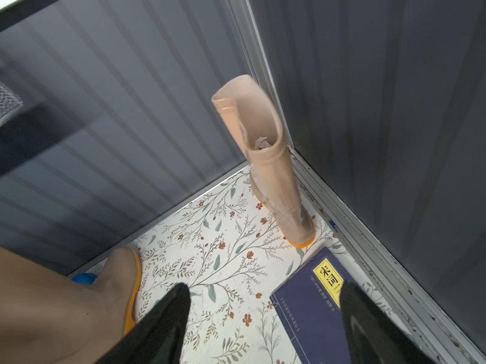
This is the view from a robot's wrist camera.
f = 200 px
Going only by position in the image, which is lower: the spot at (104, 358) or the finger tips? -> The spot at (104, 358).
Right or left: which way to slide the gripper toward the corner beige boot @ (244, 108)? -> Left.
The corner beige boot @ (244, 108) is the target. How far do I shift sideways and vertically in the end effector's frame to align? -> 2.8 cm left; 5.0 cm up.
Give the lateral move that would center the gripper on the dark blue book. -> 6.0 cm right.
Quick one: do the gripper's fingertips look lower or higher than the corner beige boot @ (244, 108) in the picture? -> Lower.
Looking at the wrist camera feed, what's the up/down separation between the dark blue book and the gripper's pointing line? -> 22.3 cm down.
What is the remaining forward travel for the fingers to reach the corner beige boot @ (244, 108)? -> Around 18.7 cm.
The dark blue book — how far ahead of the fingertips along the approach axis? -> Around 15.1 cm.
